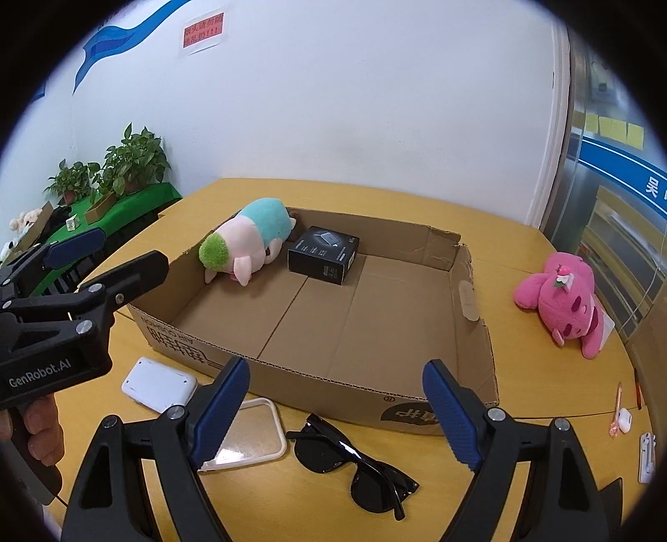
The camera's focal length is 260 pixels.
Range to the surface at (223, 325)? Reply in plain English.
The range from the camera to the surface at (223, 325) is 350 millimeters.
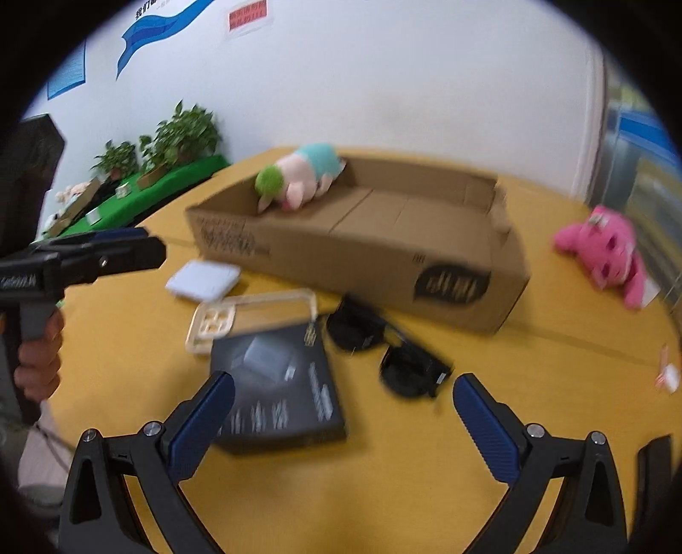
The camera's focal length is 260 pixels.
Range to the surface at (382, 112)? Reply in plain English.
The range from the camera to the surface at (382, 112) is 809 millimeters.
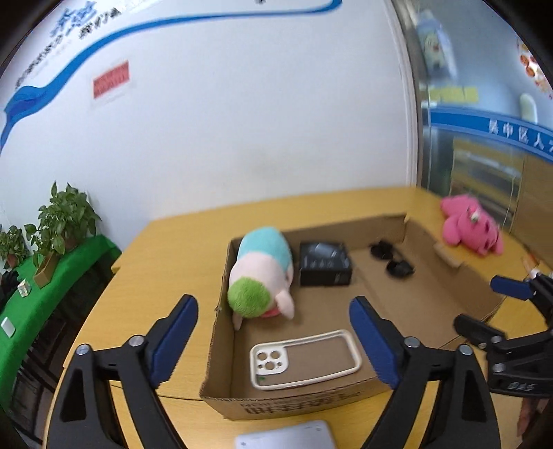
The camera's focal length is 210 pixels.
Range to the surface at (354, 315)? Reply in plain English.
The range from the camera to the surface at (354, 315) is 106 millimeters.
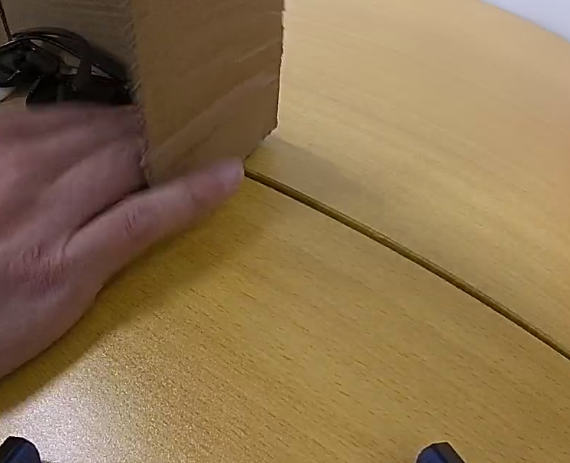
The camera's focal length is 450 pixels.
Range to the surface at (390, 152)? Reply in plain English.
The range from the camera to the surface at (390, 152) is 226 millimeters.
